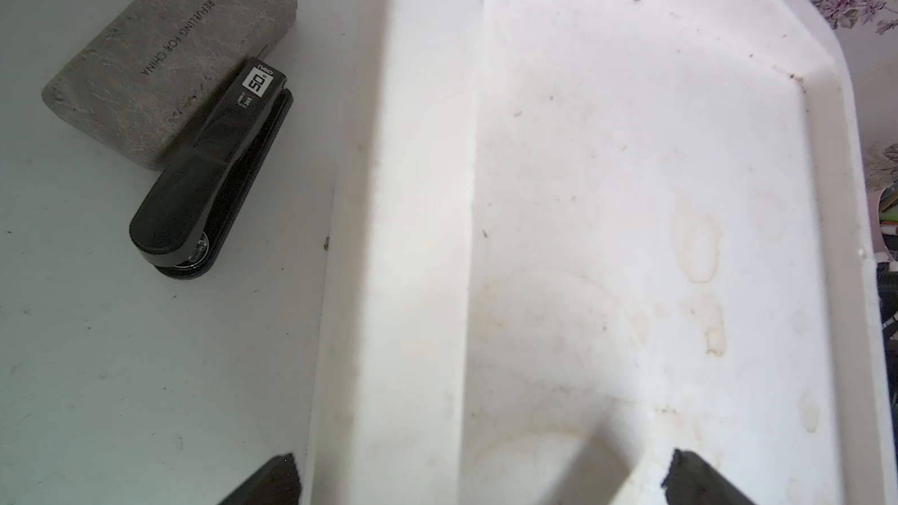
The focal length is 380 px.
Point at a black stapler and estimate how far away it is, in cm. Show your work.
Location: (181, 225)
Endpoints: (157, 268), (271, 68)
Apparent size = √((271 - 157)² + (268 - 68)²) = 230 px
Actual size ≈ 14.7 cm
Distance = focal length · actual size / apparent size = 380 · 14.7 / 230 = 24.3 cm
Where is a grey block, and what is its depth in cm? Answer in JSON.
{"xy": [135, 90], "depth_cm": 24.1}
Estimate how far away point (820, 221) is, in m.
0.163
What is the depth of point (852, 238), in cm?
15.8
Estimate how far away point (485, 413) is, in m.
0.092
